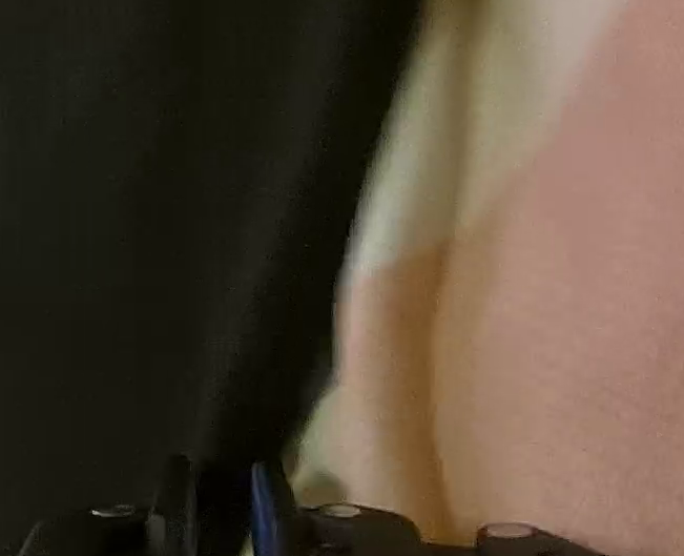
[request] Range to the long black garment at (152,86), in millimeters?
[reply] The camera sees the long black garment at (152,86) at a depth of 201 mm.
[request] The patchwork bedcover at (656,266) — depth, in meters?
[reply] The distance from the camera to the patchwork bedcover at (656,266) is 0.123 m.
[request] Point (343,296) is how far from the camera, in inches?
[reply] Seen from the camera, point (343,296) lies at a depth of 6.5 in.
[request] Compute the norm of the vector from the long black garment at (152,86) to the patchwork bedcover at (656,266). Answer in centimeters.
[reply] The long black garment at (152,86) and the patchwork bedcover at (656,266) sit about 13.7 cm from each other.
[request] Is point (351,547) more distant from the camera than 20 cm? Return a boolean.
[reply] False
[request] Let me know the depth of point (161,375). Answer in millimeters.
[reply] Looking through the camera, point (161,375) is about 182 mm away.
